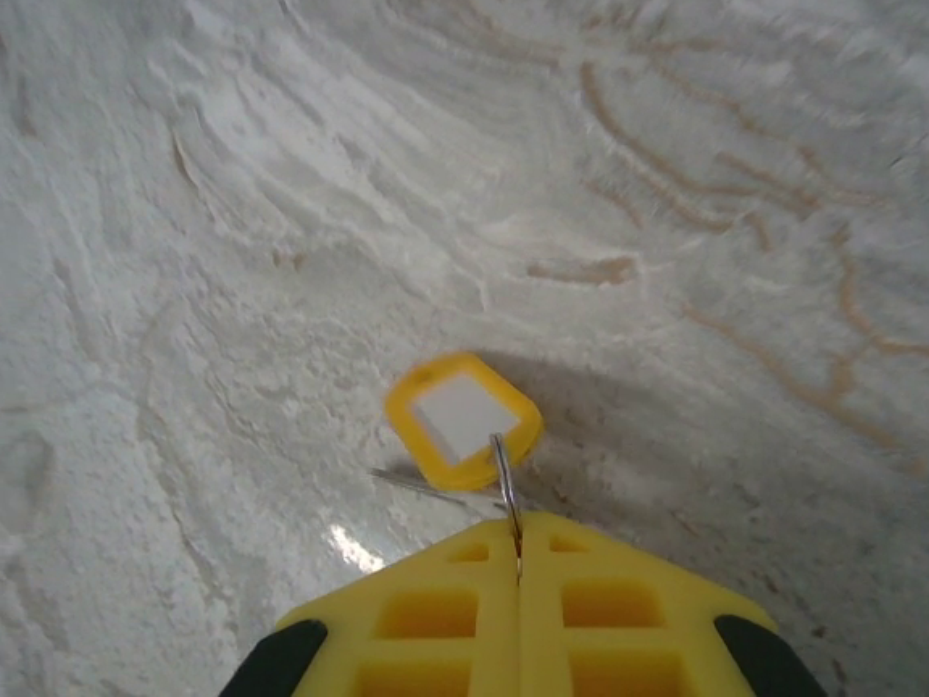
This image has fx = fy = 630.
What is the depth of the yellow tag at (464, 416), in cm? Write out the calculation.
True span ~ 2.2 cm
Edges: (412, 456), (509, 383)
Apparent span = sqrt((509 - 412)**2 + (456 - 383)**2) = 121 px
Distance = focal length * true span / apparent span = 630 * 2.2 / 121 = 11.5 cm
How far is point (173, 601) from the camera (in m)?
0.153
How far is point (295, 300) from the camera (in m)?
0.161
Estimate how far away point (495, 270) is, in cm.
14.1
